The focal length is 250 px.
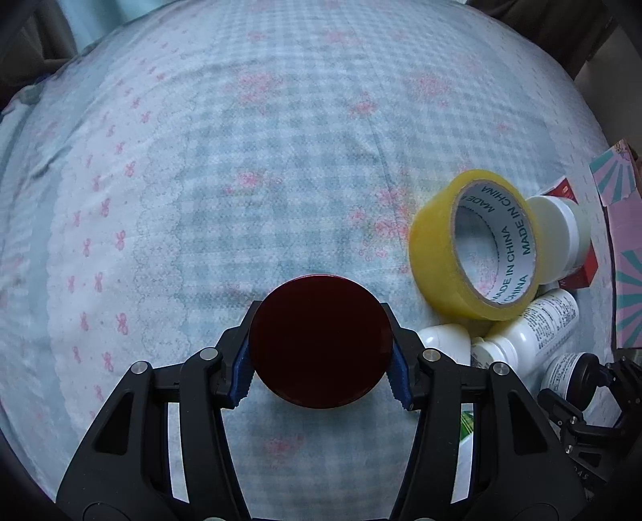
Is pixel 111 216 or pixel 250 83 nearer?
pixel 111 216

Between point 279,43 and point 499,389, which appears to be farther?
point 279,43

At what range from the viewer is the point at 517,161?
0.587 ft

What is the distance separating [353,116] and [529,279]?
0.567 ft

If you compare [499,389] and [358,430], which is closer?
[499,389]

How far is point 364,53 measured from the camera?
19.2 cm

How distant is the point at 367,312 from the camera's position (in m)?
0.08

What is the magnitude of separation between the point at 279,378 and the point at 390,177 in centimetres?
14.1

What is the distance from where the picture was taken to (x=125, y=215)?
0.466ft

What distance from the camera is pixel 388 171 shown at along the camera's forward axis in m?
0.16

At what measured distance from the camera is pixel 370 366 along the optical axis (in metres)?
0.08

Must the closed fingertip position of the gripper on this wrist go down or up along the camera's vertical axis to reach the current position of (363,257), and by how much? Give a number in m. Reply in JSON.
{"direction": "up", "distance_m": 0.028}

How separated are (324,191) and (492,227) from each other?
13.3 centimetres

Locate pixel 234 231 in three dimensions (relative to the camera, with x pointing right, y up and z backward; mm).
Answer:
(-54, 9, -147)

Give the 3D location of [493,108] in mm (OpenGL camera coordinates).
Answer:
(191, 153, -192)

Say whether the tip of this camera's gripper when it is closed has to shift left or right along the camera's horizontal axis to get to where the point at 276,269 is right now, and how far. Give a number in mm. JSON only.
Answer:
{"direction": "left", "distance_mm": 26}

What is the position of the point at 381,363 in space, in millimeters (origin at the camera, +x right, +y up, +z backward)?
(21, -41, -78)

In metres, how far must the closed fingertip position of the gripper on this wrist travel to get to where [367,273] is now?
0.04

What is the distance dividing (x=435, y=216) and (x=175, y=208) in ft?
0.54

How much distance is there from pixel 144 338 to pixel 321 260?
5.15 inches

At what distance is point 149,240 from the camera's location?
0.459ft

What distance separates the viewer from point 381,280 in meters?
0.15

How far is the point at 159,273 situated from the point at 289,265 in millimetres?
88

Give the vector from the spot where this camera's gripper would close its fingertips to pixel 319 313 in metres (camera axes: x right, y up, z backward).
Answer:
(0.000, 0.012, 0.049)

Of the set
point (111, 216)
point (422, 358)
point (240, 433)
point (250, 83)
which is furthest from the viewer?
point (250, 83)

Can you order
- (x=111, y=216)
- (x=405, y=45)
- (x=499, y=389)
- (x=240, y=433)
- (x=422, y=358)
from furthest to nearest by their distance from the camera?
(x=405, y=45), (x=111, y=216), (x=240, y=433), (x=422, y=358), (x=499, y=389)

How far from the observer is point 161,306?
0.13 metres
